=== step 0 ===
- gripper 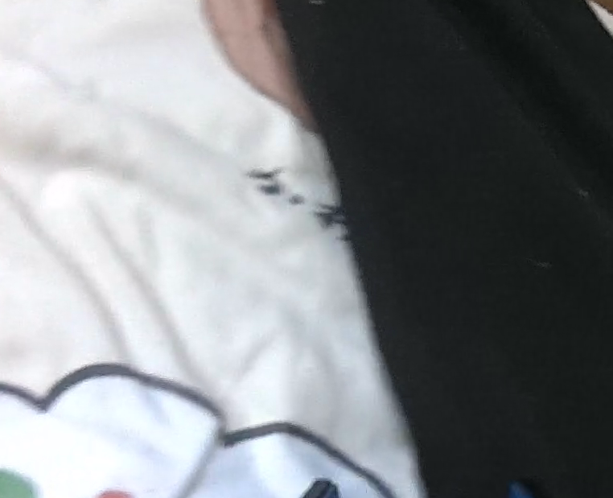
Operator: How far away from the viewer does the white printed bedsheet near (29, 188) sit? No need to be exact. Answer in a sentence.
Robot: The distance from the camera to the white printed bedsheet near (29, 188) is 17 cm.
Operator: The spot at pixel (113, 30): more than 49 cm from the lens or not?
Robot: Nope.
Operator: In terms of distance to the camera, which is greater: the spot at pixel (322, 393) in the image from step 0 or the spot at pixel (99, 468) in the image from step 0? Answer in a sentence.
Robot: For the spot at pixel (322, 393) in the image from step 0 versus the spot at pixel (99, 468) in the image from step 0, the deeper object is the spot at pixel (322, 393) in the image from step 0.
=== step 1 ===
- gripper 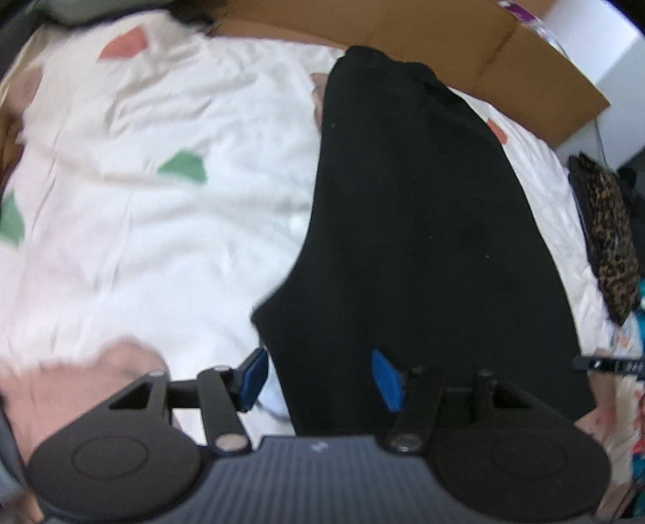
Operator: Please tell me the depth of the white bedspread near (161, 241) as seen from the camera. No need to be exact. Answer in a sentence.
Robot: The white bedspread near (161, 241) has a depth from the camera of 20 cm.
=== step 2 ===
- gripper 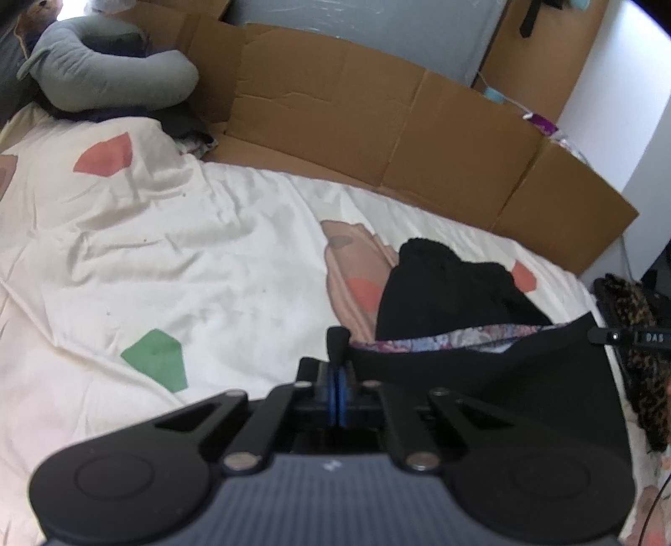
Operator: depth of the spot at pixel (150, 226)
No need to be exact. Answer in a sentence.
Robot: From the lens, the spot at pixel (150, 226) is about 23 cm away.
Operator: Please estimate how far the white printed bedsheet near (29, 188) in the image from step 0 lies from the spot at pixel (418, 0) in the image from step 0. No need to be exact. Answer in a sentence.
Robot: In the real scene, the white printed bedsheet near (29, 188) in the image from step 0 and the spot at pixel (418, 0) in the image from step 0 are separated by 17 cm, point to point.
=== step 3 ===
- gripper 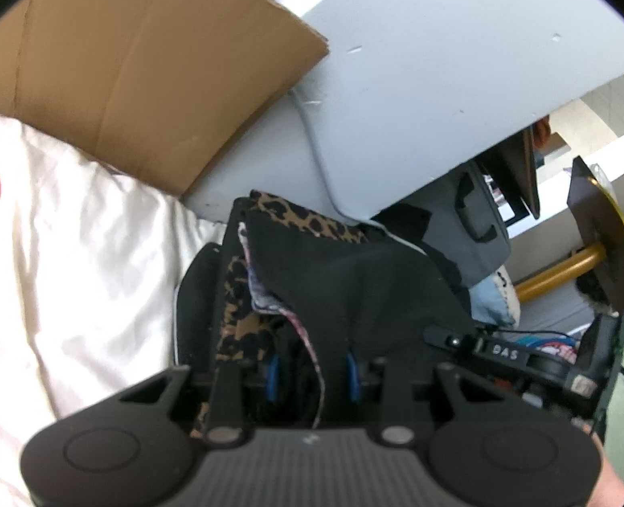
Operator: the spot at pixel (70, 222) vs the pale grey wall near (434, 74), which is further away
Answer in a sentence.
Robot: For the spot at pixel (70, 222) versus the pale grey wall near (434, 74), the deeper object is the pale grey wall near (434, 74).
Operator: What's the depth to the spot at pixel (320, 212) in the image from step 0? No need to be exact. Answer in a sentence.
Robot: From where the picture was taken, the spot at pixel (320, 212) in the image from step 0 is about 20 cm away.
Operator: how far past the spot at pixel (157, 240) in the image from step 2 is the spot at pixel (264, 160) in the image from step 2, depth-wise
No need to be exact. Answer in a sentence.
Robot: The front-to-back separation from the spot at pixel (157, 240) in the image from step 2 back to the spot at pixel (264, 160) in the image from step 2 is 21 cm.
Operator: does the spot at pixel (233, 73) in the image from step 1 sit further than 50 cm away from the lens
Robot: Nope.
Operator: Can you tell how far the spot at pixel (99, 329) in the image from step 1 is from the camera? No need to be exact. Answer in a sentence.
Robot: In camera coordinates, the spot at pixel (99, 329) in the image from step 1 has a depth of 16 cm.
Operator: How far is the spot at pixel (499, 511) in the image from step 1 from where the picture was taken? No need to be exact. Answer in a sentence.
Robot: Measured from the camera, the spot at pixel (499, 511) in the image from step 1 is 3 cm away.
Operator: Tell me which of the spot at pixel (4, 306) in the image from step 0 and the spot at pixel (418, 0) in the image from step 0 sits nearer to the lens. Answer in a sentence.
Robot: The spot at pixel (4, 306) in the image from step 0 and the spot at pixel (418, 0) in the image from step 0 differ in depth, and the closer of them is the spot at pixel (4, 306) in the image from step 0.
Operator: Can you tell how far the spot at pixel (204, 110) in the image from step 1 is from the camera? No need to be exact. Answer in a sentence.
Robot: The spot at pixel (204, 110) in the image from step 1 appears at a camera distance of 25 cm.
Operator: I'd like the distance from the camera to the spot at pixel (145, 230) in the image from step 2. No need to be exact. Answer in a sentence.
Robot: The spot at pixel (145, 230) in the image from step 2 lies at roughly 23 cm from the camera.
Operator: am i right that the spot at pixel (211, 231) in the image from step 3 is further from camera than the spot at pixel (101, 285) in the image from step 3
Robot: Yep.
